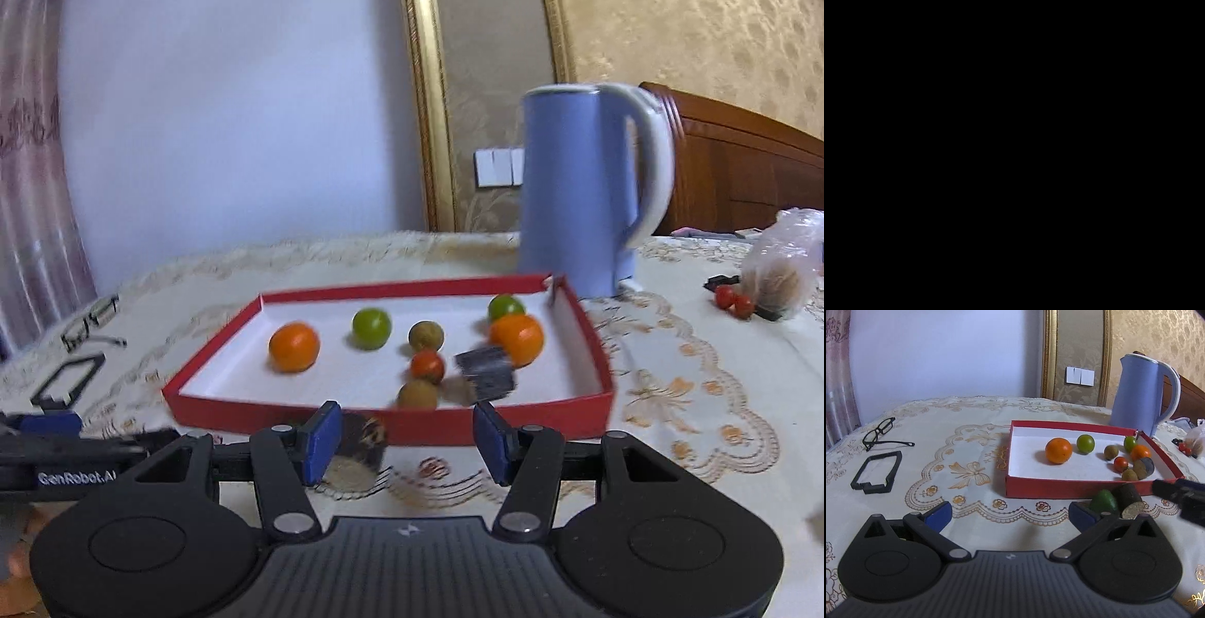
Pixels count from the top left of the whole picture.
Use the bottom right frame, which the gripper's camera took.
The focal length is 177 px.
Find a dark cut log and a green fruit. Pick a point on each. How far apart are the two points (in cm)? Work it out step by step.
Dark cut log: at (1130, 501), depth ≈ 17.1 cm
Green fruit: at (1085, 443), depth ≈ 29.5 cm
Gap in the image plane ≈ 7.9 cm
Depth gap = 29.5 − 17.1 = 12.4 cm
Total distance = √(gap in the image plane² + depth gap²) = √(7.9² + 12.4²) = 14.7 cm
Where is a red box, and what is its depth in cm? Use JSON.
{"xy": [1063, 491], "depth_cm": 20.5}
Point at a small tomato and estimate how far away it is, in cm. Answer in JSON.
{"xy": [1121, 464], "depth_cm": 25.3}
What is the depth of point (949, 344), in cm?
76.3
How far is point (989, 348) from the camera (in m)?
0.801
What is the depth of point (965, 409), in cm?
52.9
